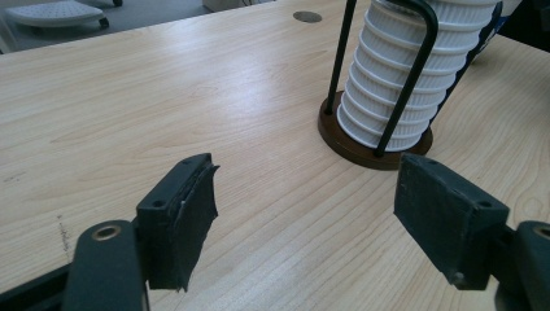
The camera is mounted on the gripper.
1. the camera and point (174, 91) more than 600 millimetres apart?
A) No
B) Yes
A
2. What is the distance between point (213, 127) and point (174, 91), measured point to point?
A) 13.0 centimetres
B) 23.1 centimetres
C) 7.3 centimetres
C
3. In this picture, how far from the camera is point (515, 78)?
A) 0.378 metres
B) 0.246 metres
A
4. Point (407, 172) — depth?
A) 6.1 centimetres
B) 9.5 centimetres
B
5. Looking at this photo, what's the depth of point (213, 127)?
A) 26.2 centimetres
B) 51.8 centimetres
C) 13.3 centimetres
A
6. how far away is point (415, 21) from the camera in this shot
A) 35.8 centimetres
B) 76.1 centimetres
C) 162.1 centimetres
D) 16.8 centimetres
D
